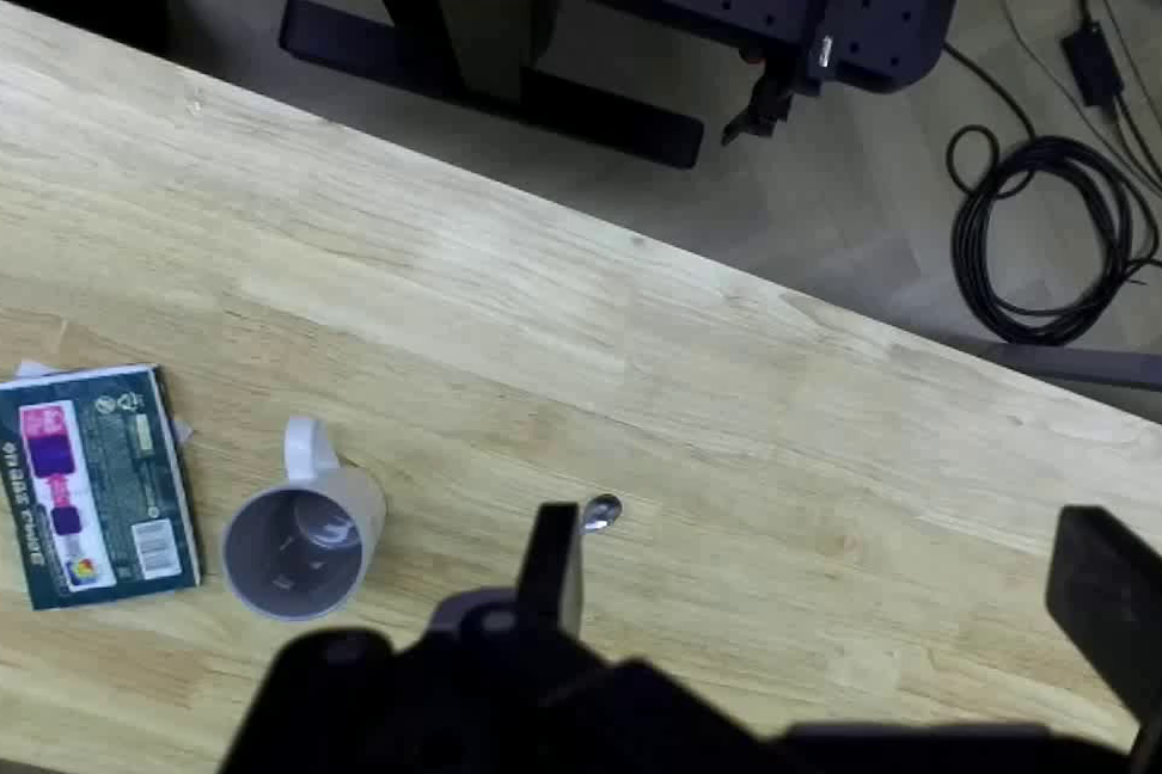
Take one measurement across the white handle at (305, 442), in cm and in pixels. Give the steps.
Real span ≈ 4.1 cm
Edges: (299, 415), (315, 478)
Span in pixels = √((315 − 299)² + (478 − 415)²) = 65 px
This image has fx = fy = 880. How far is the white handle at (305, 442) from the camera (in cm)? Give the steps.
Distance = focal length × real span / span in pixels = 880 × 4.1 / 65 = 55.5 cm
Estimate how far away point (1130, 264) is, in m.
1.588
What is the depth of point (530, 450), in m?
0.664
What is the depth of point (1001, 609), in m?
0.735
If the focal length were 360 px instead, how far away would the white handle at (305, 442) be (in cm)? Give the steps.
Distance = focal length × real span / span in pixels = 360 × 4.1 / 65 = 22.7 cm
